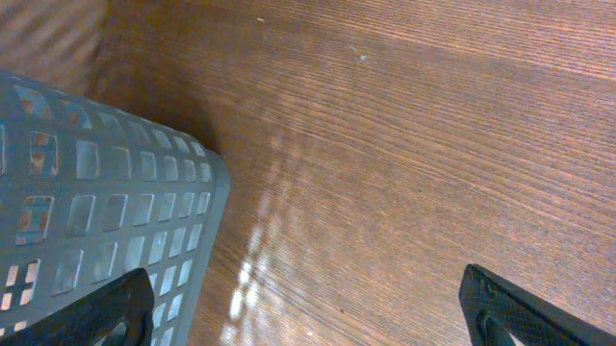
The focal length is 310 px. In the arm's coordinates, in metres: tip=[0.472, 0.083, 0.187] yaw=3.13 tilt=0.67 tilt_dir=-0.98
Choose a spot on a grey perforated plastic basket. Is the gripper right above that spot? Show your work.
Grey perforated plastic basket: at (114, 183)
Spot straight below the gripper: (398, 230)
Error right in the image ≈ -0.153 m
Error up in the image ≈ 0.036 m
Image right, in the arm's axes = (cos(yaw), sin(yaw)) = (cos(3.13), sin(3.13)) = (-1.000, 0.012)
Image up, in the arm's axes = (-sin(yaw), cos(yaw)) = (-0.012, -1.000)
Move = error right * image right + error up * image up = -0.153 * (-1.000, 0.012) + 0.036 * (-0.012, -1.000) = (0.153, -0.038) m
New position = tip + move = (0.472, 0.083) + (0.153, -0.038) = (0.625, 0.045) m
Distance to move = sqrt(0.153^2 + (-0.038)^2) = 0.158 m
Lined up (within 0.02 m)? 0.158 >= 0.02, so no
